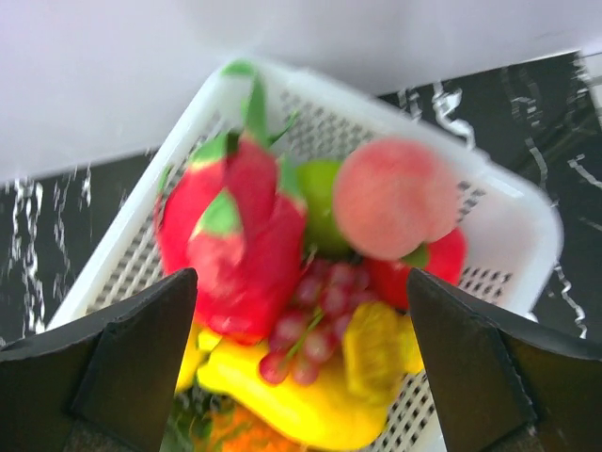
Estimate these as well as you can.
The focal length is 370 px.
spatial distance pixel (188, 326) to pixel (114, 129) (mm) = 284
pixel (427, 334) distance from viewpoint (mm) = 125
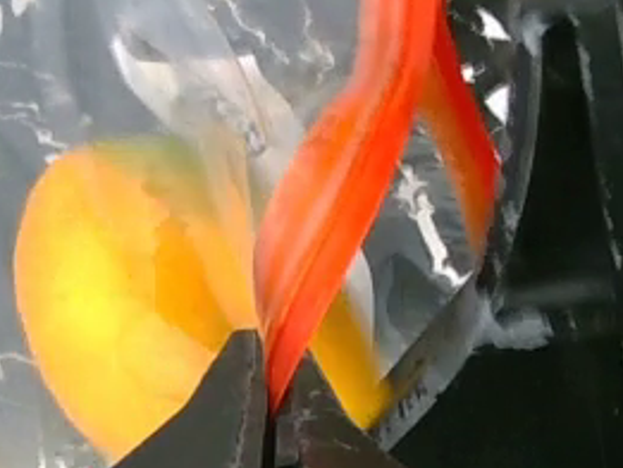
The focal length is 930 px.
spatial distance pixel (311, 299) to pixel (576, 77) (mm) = 42
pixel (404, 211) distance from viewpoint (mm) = 327
